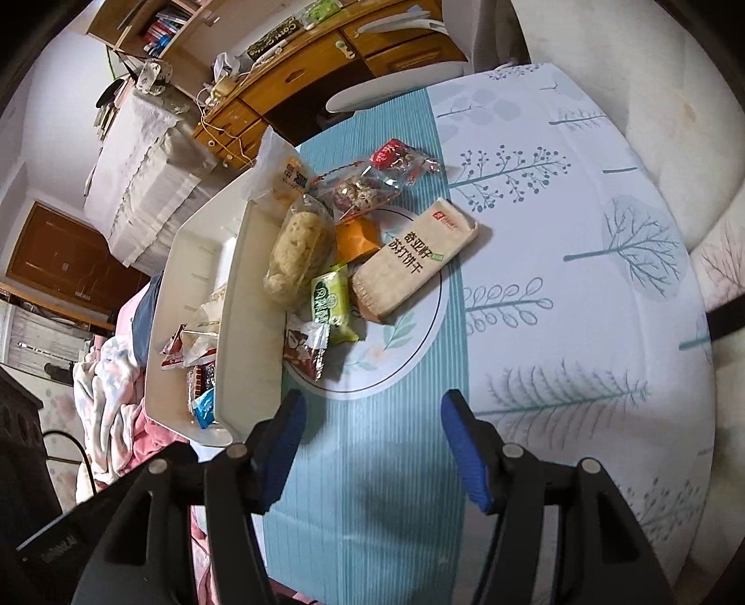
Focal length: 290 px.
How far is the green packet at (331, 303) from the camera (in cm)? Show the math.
Actual span: about 6.7 cm
Edge pixels: (326, 274), (338, 343)
Span in the image = sqrt((338 - 326)^2 + (343 - 274)^2) = 70 px
Depth = focal length * actual span / span in the image = 290 * 6.7 / 70 = 27.8 cm
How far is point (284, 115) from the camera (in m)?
1.037
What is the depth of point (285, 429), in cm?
9.2
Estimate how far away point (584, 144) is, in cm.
18.9
